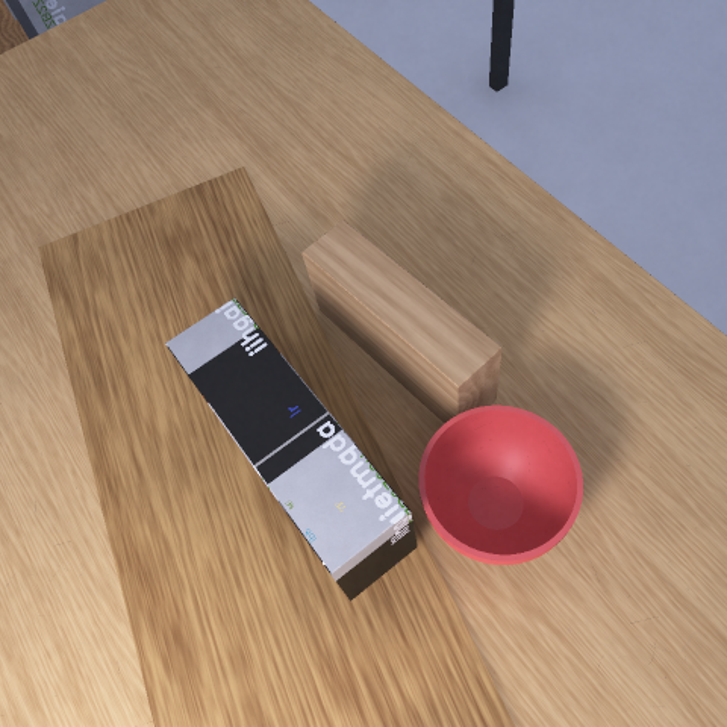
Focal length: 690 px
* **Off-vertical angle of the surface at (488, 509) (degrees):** 90
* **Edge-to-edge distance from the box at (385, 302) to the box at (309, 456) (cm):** 6.3
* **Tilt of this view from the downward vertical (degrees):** 30
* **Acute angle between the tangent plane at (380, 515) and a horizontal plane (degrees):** 0
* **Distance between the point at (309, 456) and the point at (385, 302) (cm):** 13.0
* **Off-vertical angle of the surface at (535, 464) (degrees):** 42
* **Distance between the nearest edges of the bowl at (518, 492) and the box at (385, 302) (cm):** 0.6
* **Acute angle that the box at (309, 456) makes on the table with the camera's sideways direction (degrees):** 53
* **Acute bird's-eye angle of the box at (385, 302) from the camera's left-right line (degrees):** 48
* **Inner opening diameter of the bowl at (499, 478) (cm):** 10.0
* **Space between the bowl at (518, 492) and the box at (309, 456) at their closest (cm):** 1.2
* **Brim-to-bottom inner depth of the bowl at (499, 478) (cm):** 5.2
